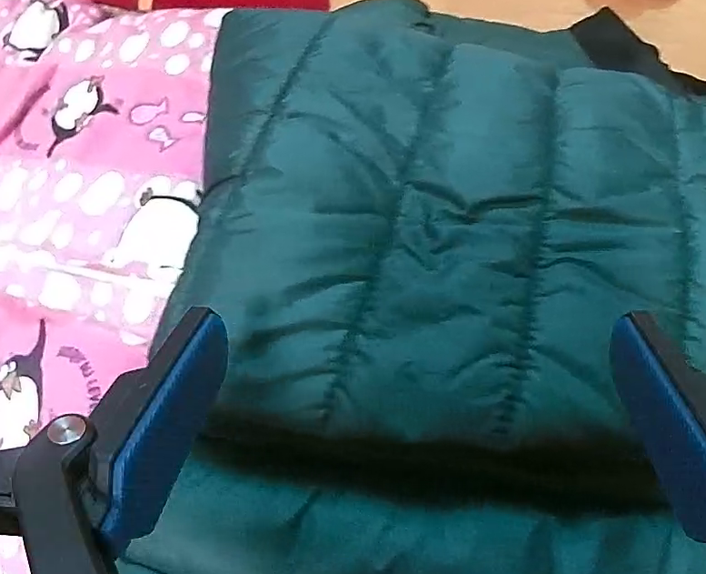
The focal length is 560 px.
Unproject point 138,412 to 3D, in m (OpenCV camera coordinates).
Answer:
(-0.035, 0.022, 0.087)

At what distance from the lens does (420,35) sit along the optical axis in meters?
0.215

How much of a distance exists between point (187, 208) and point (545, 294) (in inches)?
5.75

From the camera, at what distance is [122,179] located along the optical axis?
0.234 meters

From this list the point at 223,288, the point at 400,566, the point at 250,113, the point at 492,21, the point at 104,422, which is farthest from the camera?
the point at 492,21

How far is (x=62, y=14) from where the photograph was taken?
1.021ft

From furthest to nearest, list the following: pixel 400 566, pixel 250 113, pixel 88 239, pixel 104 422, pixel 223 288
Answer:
pixel 88 239
pixel 250 113
pixel 223 288
pixel 400 566
pixel 104 422

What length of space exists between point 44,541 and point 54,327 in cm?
16.8

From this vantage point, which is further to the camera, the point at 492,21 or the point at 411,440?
the point at 492,21

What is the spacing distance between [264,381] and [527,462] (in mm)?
73

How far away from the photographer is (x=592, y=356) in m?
0.140

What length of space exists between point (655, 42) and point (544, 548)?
0.273 metres

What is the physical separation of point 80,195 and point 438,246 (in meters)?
0.166

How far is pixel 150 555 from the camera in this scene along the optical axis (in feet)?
0.461

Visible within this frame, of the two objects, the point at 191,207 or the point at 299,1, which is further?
the point at 299,1

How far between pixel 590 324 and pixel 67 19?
14.21 inches

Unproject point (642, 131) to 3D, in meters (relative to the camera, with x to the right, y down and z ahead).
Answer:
(0.106, -0.054, 0.180)

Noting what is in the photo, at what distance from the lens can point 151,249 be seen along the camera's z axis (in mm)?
215

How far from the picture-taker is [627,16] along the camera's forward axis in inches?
10.27

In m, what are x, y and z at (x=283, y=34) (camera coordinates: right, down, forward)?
(-0.030, -0.099, 0.206)

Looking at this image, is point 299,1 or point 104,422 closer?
point 104,422

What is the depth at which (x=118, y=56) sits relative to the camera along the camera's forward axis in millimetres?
283

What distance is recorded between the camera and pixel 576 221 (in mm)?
163
